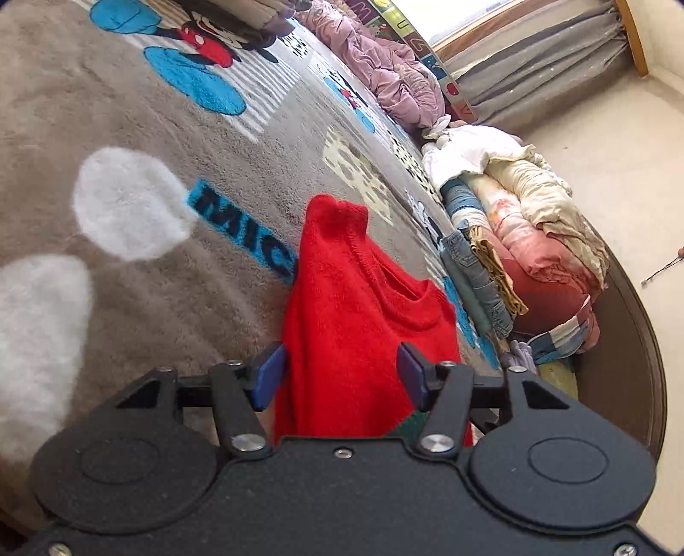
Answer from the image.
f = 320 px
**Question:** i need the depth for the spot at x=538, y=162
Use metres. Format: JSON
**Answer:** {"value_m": 1.018}

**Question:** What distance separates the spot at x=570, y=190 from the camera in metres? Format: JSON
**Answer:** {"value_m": 0.958}

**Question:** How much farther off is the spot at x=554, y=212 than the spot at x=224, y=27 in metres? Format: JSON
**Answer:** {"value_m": 0.393}

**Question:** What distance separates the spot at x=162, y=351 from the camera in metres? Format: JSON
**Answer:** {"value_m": 0.118}

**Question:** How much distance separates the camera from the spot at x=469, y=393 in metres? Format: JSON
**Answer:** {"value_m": 0.079}

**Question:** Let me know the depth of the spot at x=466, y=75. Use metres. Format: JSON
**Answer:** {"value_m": 1.483}

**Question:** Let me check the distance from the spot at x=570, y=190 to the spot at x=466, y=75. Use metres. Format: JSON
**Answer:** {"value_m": 1.002}

